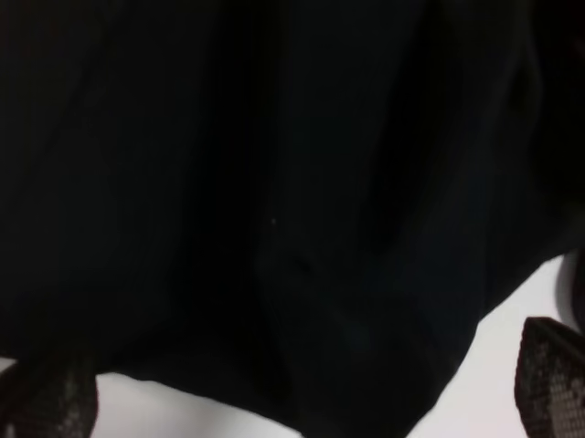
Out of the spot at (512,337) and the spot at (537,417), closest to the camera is the spot at (537,417).
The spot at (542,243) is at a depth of 21.7 cm.
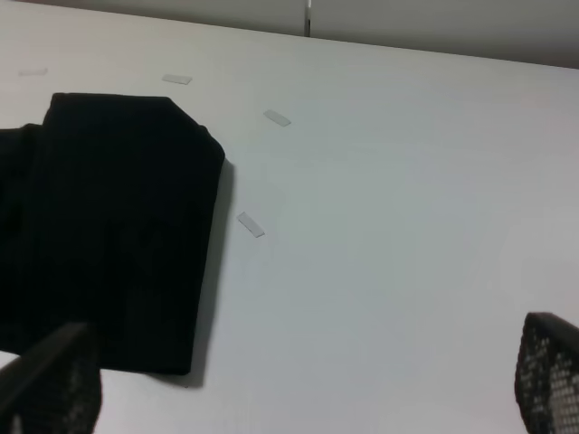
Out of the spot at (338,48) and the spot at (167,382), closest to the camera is the spot at (167,382).
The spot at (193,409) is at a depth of 35.1 cm.
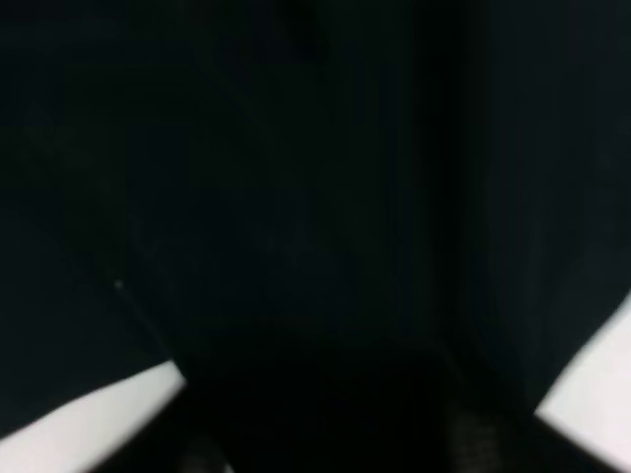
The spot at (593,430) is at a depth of 21.0 cm.
